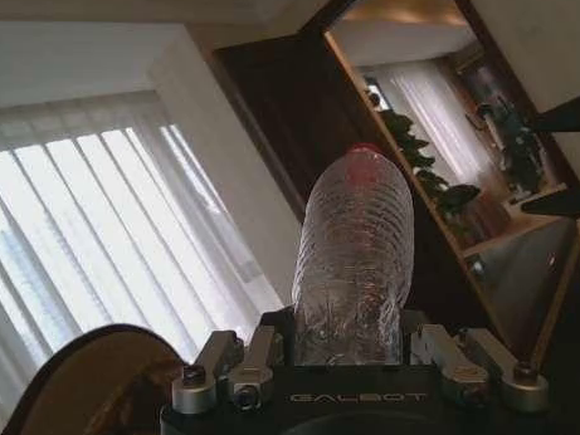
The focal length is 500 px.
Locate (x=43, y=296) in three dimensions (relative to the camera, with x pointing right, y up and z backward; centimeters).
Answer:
(-119.5, -38.2, -247.8)

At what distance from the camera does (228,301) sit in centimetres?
318.1

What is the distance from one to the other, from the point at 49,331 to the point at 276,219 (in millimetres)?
1214

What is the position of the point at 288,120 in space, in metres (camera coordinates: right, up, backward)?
(-0.002, 0.505, -2.566)

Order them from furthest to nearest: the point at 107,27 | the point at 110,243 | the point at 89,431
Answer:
the point at 110,243, the point at 107,27, the point at 89,431

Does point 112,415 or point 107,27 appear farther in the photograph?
point 107,27

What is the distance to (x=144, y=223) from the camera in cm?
302.7

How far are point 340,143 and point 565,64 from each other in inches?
45.56

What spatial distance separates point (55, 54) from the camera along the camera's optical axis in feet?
7.50

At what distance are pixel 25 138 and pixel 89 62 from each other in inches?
24.96

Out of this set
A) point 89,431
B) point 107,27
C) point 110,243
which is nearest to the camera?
point 89,431

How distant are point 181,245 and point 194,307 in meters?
0.40

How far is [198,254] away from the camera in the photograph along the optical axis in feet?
10.44

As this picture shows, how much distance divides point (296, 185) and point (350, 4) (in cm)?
110.4

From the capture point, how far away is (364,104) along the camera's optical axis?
2.78 meters

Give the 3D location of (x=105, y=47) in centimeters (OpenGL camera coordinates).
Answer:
(-88.6, 82.2, -241.6)

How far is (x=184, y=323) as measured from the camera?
289.3cm

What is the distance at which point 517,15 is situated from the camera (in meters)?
2.30

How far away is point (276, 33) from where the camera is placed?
3.12m

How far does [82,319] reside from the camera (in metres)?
2.55

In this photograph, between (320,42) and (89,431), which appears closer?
(89,431)

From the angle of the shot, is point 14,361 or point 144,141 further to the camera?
point 144,141

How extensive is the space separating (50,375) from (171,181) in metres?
1.75
